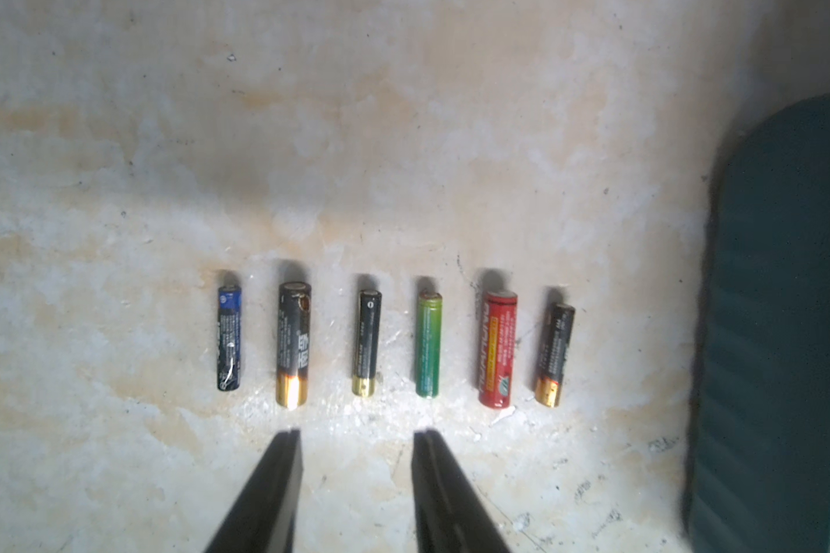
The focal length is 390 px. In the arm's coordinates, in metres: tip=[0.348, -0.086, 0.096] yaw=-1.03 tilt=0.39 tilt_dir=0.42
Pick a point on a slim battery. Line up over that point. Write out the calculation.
Slim battery: pixel (367, 298)
Where the gripper would land: (359, 339)
Gap right in the image ≈ 0.004 m
Gap up in the image ≈ 0.018 m
Image right, in the arm's axes = (cos(yaw), sin(yaw)) = (cos(-1.03), sin(-1.03)) = (0.515, -0.857)
Image up, in the arm's axes = (-sin(yaw), cos(yaw)) = (0.857, 0.515)
Move = gap right × image right + gap up × image up = 0.004 × (0.515, -0.857) + 0.018 × (0.857, 0.515) = (0.017, 0.006) m
New position = tip + move = (0.348, -0.086) + (0.017, 0.006) = (0.365, -0.080) m
Distance to move = √(0.017² + 0.006²) = 0.018 m
Lined up already (within 0.02 m)? 0.018 < 0.02, so yes
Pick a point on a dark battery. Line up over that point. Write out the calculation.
Dark battery: pixel (227, 293)
Where the gripper would land: (359, 339)
Gap right in the image ≈ -0.055 m
Gap up in the image ≈ 0.020 m
Image right, in the arm's axes = (cos(yaw), sin(yaw)) = (cos(-1.03), sin(-1.03)) = (0.515, -0.857)
Image up, in the arm's axes = (-sin(yaw), cos(yaw)) = (0.857, 0.515)
Move = gap right × image right + gap up × image up = -0.055 × (0.515, -0.857) + 0.020 × (0.857, 0.515) = (-0.011, 0.057) m
New position = tip + move = (0.348, -0.086) + (-0.011, 0.057) = (0.337, -0.029) m
Distance to move = √((-0.011)² + 0.057²) = 0.058 m
Lined up already (within 0.02 m)? 0.058 ≥ 0.02, so no
